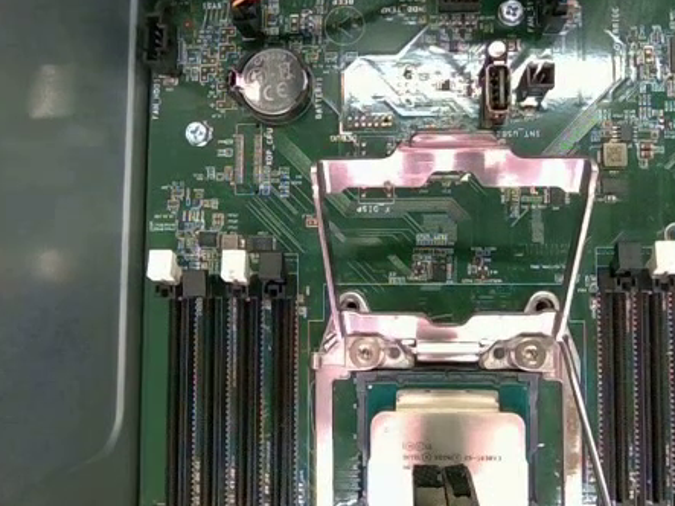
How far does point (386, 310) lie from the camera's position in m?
0.177

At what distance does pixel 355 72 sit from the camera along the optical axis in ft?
0.589

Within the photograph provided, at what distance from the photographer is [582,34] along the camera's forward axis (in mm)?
170

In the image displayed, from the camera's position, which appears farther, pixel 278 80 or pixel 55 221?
pixel 278 80

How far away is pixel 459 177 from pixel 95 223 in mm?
102

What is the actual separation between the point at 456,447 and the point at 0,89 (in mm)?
139

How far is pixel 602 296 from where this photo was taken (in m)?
0.166

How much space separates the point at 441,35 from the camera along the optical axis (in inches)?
6.94

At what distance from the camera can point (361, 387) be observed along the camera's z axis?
0.565ft

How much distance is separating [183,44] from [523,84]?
0.104 m

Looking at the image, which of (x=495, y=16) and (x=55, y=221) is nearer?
(x=55, y=221)

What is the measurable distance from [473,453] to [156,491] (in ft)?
0.304

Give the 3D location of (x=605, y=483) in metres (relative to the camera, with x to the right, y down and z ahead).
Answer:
(0.075, 0.065, 0.165)

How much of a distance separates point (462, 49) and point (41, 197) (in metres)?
0.119

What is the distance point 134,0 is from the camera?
183 millimetres

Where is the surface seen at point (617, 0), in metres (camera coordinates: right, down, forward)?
(0.083, -0.075, 0.169)

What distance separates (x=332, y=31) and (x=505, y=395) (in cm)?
11.8

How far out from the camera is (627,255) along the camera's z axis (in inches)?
6.04

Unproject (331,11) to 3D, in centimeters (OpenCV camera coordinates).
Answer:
(-0.2, -7.3, 18.1)

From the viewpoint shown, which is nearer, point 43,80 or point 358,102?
point 43,80

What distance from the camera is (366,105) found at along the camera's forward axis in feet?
0.587
